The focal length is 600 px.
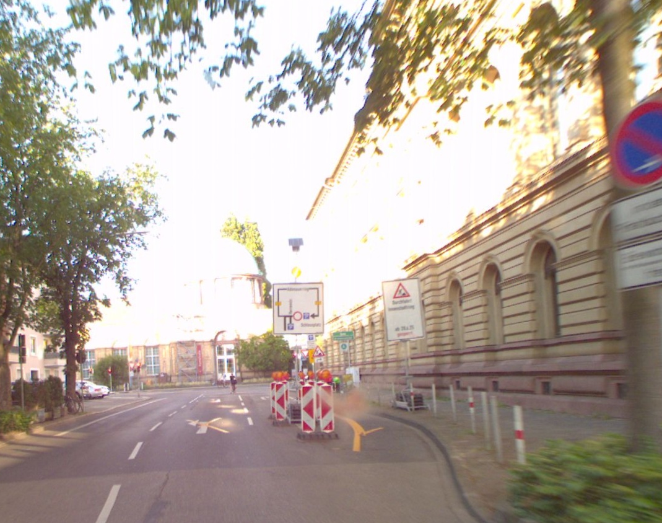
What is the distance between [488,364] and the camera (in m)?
20.7

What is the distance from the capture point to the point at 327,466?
30.6 feet

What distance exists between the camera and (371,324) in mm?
41052

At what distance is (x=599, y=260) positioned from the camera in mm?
15213

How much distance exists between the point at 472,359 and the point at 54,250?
17131 mm

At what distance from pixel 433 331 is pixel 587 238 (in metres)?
10.1

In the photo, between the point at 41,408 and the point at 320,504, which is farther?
the point at 41,408

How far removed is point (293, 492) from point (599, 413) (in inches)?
375

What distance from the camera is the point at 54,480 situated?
27.1ft

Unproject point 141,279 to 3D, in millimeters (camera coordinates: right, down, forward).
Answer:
(-10468, 804, 31861)

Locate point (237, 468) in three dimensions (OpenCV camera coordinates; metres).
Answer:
(-1.49, 3.18, 9.02)

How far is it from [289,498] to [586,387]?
10265 mm

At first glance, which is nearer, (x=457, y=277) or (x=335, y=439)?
(x=335, y=439)

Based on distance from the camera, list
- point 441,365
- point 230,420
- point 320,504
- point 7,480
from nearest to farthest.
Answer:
point 320,504
point 7,480
point 230,420
point 441,365

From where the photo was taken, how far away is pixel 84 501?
6694 mm

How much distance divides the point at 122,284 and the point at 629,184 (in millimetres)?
29052

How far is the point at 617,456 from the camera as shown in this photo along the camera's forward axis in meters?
5.03

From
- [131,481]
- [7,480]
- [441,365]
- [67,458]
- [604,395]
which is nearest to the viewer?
[131,481]

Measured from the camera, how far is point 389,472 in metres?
8.86

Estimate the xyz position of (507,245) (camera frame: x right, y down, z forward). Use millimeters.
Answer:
(4889, -319, 19616)

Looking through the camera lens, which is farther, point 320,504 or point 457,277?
point 457,277

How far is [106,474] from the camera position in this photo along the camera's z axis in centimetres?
879

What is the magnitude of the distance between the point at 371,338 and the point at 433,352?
16.5 m
